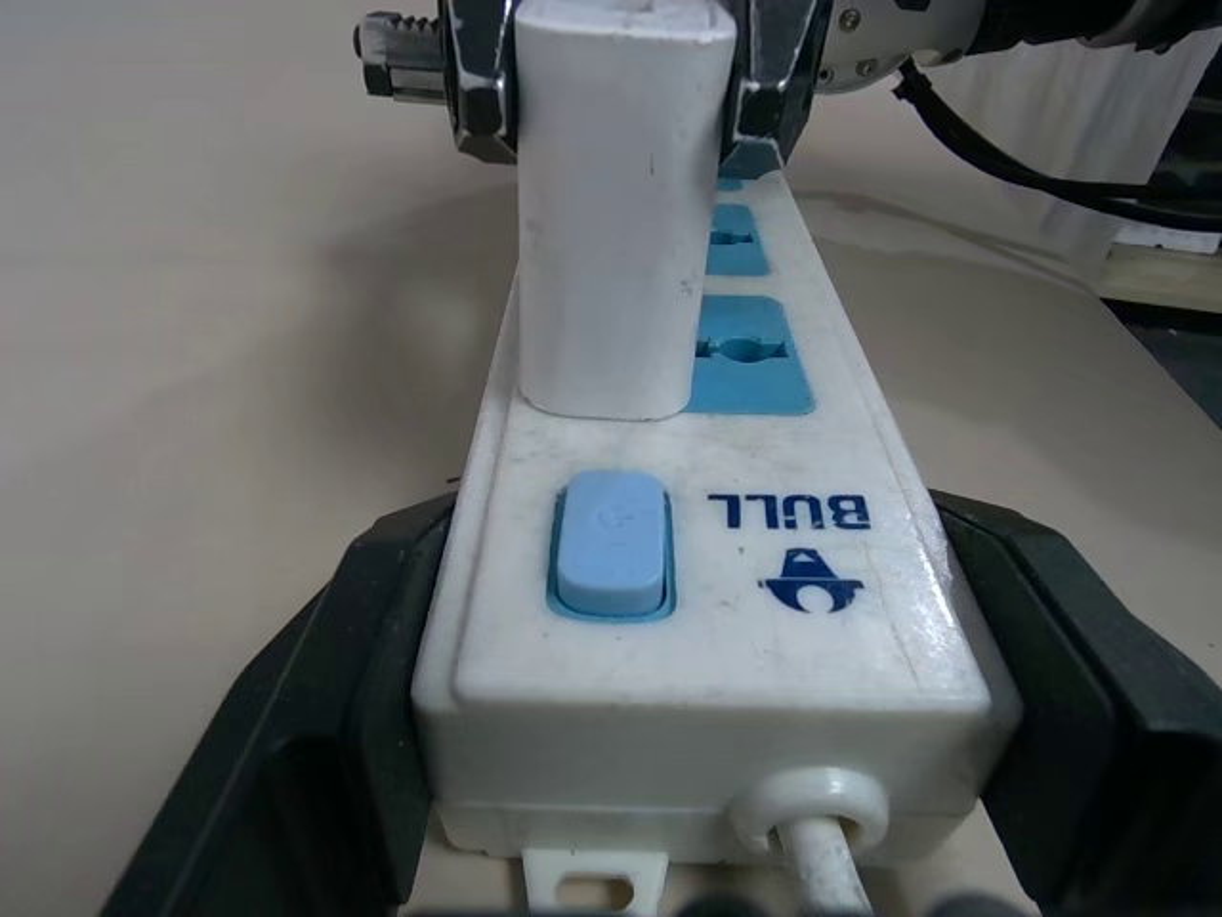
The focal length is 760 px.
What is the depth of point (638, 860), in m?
0.08
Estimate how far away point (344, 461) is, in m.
0.14
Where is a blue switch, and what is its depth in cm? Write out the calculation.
Position in the image: (613, 526)
Opposite edges: (556, 544), (667, 544)
Apparent size = 667 - 556 = 111 px
Real size ≈ 1.1 cm
Depth = focal length × real size / apparent size = 760 × 1.1 / 111 = 7.5 cm
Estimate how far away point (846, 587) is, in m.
0.08
